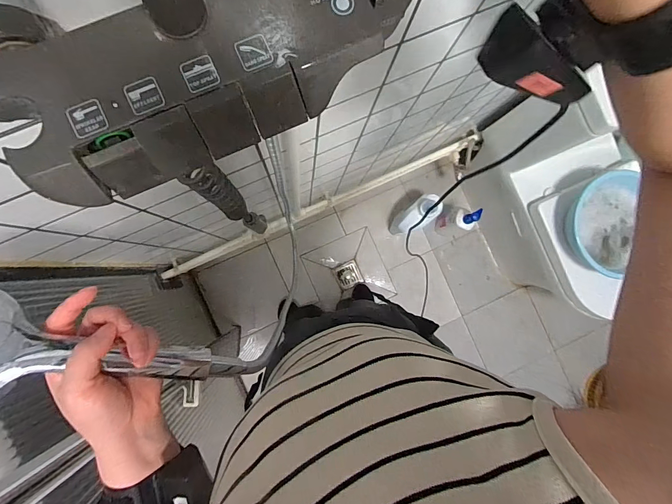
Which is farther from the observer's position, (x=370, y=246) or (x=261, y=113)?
(x=370, y=246)

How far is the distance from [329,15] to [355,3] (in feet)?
0.04

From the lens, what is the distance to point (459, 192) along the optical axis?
143.7 cm

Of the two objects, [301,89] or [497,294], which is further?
[497,294]

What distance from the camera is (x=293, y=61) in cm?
16.5

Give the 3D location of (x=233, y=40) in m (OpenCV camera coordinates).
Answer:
(-0.047, -0.096, 0.163)

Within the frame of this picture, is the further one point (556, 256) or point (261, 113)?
point (556, 256)

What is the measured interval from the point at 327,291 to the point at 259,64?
1219mm

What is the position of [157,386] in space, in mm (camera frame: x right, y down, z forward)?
(-154, 116, 309)

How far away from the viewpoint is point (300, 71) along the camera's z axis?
16.7 cm

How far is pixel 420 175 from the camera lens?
1384mm

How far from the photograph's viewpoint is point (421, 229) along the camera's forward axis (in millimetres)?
1387

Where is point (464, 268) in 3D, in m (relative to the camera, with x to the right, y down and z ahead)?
(0.504, 0.067, 1.409)

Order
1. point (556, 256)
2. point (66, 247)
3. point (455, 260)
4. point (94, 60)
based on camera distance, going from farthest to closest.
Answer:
point (455, 260)
point (556, 256)
point (66, 247)
point (94, 60)

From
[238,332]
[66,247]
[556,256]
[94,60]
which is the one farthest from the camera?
[238,332]

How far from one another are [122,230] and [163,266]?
1.242ft

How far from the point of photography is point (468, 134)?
3.818ft

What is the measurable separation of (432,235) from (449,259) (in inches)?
4.64

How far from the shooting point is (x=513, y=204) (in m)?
1.11

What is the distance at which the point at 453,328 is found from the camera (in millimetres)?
1394

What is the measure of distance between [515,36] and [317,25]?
104mm

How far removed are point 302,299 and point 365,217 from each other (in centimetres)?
39.4

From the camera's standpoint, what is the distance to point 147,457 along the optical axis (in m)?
0.30
